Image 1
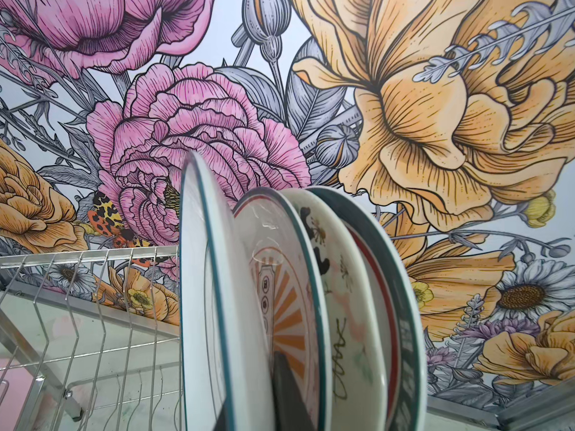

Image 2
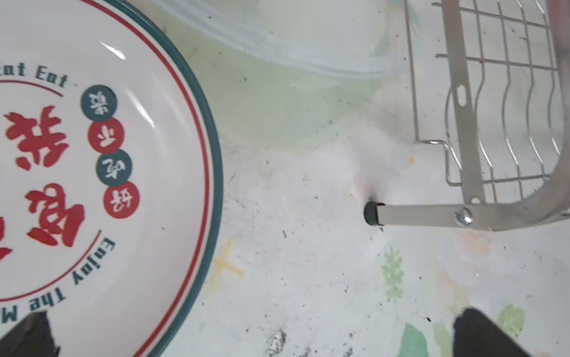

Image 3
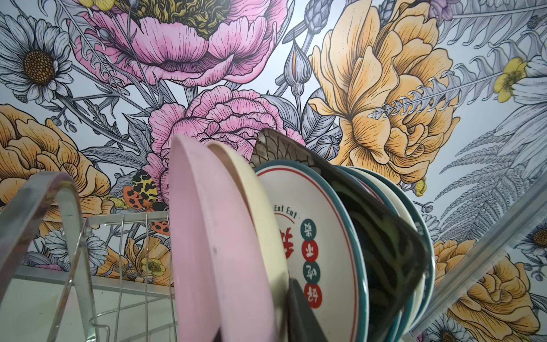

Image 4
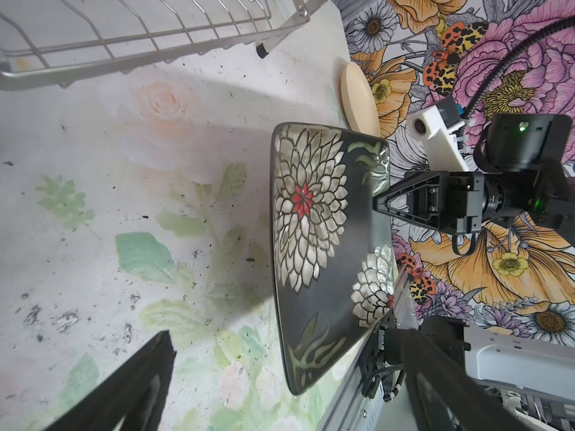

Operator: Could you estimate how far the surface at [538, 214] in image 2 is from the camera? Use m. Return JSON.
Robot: {"estimate_m": 0.215}
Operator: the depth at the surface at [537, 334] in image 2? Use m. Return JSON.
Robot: {"estimate_m": 0.426}
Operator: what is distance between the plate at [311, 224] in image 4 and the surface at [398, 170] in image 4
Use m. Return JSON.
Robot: {"estimate_m": 0.608}
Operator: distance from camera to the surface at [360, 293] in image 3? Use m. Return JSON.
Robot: {"estimate_m": 0.116}
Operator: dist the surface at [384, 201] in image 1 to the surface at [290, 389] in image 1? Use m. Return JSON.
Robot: {"estimate_m": 0.301}
